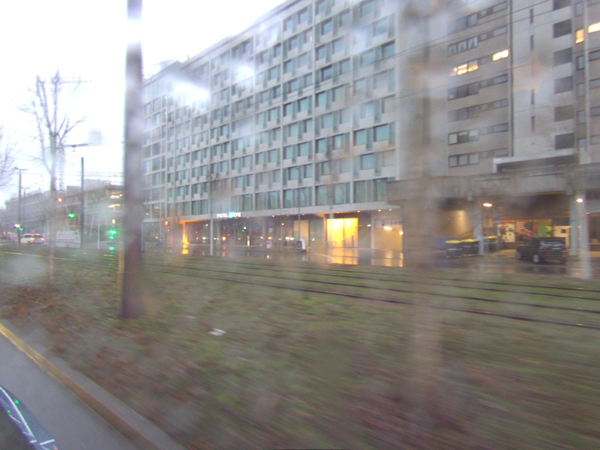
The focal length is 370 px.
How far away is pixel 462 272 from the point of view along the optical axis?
1367cm

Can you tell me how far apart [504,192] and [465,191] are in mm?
3136

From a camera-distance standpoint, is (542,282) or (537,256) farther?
(537,256)

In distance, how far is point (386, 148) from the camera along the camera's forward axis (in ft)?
128

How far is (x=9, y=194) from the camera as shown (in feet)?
57.0

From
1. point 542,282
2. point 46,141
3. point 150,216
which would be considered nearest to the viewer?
point 46,141

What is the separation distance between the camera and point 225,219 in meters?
58.4

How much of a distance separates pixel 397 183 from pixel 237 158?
1164 inches

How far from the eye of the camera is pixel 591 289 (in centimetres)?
893

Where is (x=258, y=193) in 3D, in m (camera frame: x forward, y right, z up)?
(53.37, -5.84, 4.37)

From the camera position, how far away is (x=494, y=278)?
1161 centimetres

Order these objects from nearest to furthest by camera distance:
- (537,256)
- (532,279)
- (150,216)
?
(532,279)
(537,256)
(150,216)

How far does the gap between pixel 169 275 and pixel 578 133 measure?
13.9m

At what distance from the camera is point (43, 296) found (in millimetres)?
8356

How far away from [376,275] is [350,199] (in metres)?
30.3

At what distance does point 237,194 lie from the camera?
186ft

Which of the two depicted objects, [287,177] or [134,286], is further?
[287,177]

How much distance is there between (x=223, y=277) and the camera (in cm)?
1224

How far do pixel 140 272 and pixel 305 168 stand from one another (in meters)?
35.5

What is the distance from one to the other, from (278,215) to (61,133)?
40.4 metres

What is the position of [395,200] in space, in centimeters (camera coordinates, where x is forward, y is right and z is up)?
(3494, 901, 230)

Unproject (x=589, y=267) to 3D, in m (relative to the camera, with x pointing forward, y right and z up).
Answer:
(10.86, 8.65, -1.23)

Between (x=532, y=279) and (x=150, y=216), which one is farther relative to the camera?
(x=150, y=216)
